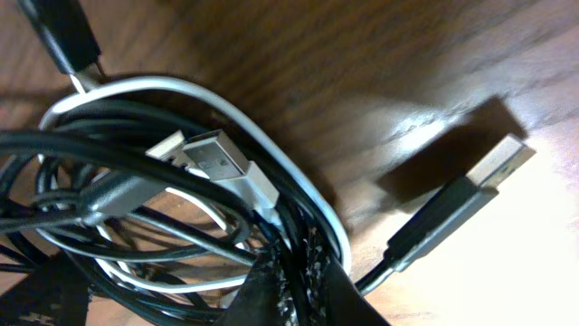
Does nudging the white USB plug near (222,158) on its left side, as the camera sees it, move it farther or closer, relative to the black USB plug near (470,185)?
closer
If one person said the black USB plug near (470,185) is left of the white USB plug near (222,158) and another said the white USB plug near (222,158) is left of the black USB plug near (470,185), which claim would be right, the second claim or the first claim?
the second claim
